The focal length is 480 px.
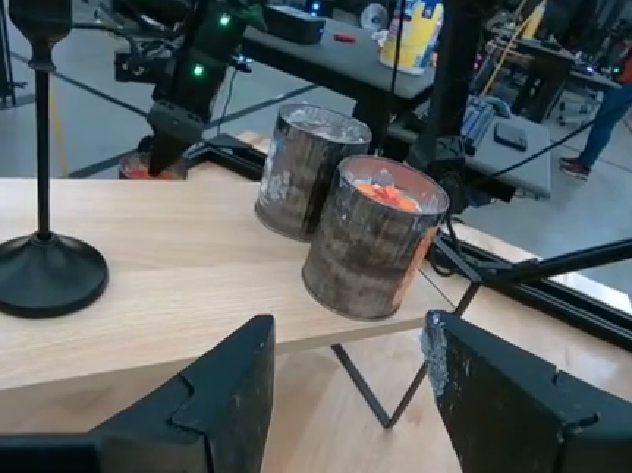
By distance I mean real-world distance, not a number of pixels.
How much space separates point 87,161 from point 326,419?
7.721 ft

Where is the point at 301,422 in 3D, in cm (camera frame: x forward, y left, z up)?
(41.7, 1.3, -16.5)

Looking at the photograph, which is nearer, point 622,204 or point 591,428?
point 591,428

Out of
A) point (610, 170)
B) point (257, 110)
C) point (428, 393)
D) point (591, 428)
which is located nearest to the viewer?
point (591, 428)

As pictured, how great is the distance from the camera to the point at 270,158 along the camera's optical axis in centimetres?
37.5

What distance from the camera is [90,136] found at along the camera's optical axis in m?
2.605

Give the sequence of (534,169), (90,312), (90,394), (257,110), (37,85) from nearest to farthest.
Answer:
(37,85)
(90,312)
(90,394)
(534,169)
(257,110)

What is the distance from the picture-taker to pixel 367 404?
454 millimetres

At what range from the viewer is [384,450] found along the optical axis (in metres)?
0.417

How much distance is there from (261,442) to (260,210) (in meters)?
0.316

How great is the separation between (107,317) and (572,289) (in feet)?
2.274

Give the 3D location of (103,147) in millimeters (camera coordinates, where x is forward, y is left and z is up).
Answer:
(2554, 1159, 487)

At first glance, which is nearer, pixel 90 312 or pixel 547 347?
pixel 90 312

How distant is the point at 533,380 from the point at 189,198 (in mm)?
358

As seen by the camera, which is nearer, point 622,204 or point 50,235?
point 50,235

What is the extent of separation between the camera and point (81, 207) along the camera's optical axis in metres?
0.344

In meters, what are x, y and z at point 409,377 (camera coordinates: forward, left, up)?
(0.503, -0.099, -0.150)

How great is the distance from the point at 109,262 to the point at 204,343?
89 mm

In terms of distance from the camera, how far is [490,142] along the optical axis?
114.5 centimetres

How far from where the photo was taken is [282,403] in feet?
1.402

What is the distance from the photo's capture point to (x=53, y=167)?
223.8 cm

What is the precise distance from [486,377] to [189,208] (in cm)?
33.6

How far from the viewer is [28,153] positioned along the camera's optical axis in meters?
2.289
